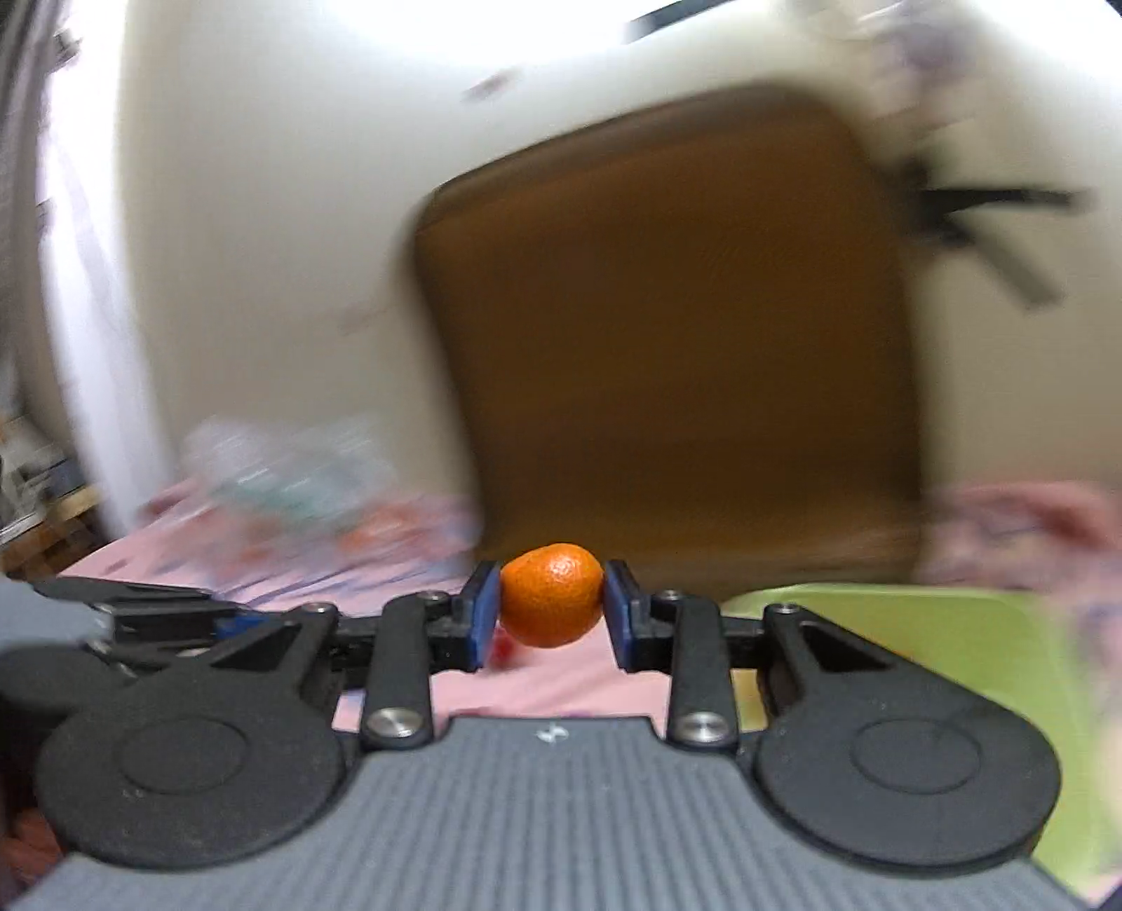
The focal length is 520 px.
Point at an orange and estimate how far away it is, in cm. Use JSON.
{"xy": [551, 586], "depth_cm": 13.3}
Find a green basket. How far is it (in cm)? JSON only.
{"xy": [917, 621], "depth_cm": 20.4}
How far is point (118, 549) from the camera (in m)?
0.546
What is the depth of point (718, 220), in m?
0.312
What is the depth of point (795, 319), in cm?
31.2
